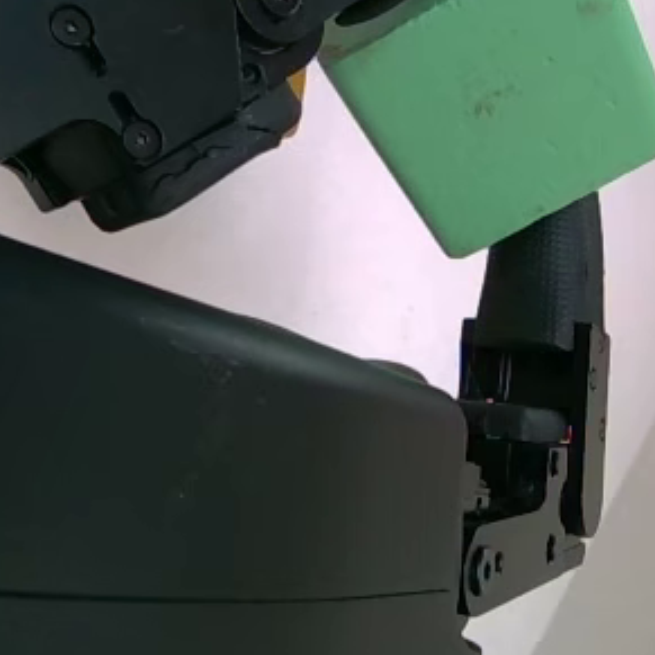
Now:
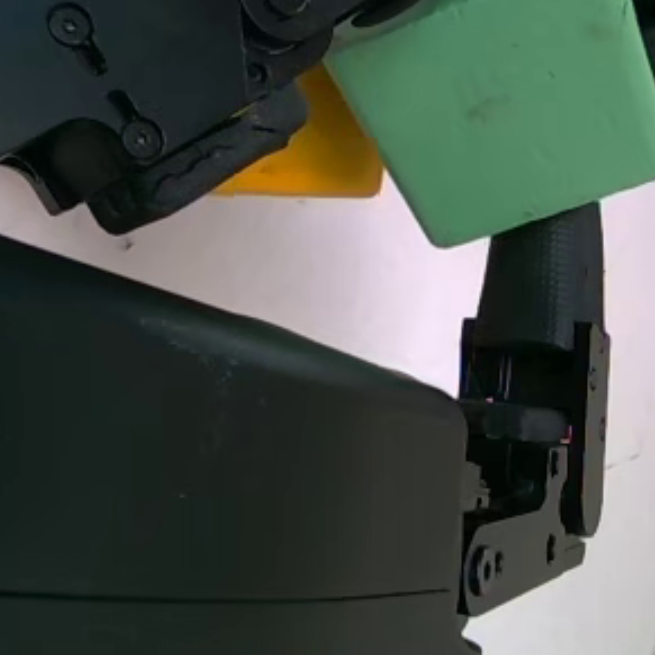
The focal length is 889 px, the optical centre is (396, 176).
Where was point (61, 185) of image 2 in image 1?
on the gripper
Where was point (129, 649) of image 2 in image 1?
on the gripper
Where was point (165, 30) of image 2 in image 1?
on the gripper
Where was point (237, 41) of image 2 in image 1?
on the gripper
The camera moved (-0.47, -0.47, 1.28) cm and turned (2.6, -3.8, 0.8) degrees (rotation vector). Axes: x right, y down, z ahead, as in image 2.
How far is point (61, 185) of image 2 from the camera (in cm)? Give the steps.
In image 1: it moves with the camera, so can't triangulate
Depth ≈ 8.7 cm
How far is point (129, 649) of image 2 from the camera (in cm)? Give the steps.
In image 1: it moves with the camera, so can't triangulate
Depth ≈ 6.1 cm
